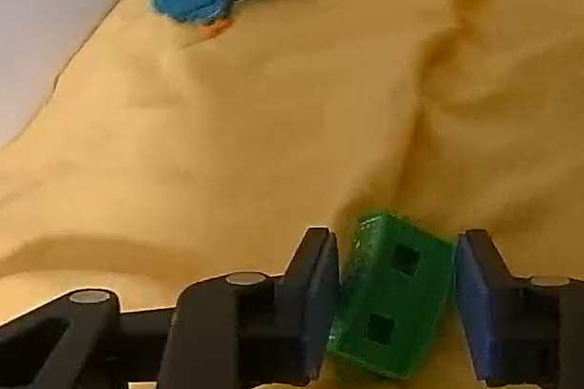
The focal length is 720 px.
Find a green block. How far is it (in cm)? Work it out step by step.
Pixel: (393, 300)
Edges: (376, 375), (414, 222)
Span in pixels = sqrt((414 - 376)^2 + (375 - 222)^2) = 158 px
Real span: about 3.6 cm
Distance from the camera = focal length * real span / span in pixels = 720 * 3.6 / 158 = 16.4 cm
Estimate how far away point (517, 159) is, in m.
0.181
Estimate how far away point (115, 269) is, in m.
0.193
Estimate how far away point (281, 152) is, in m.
0.203
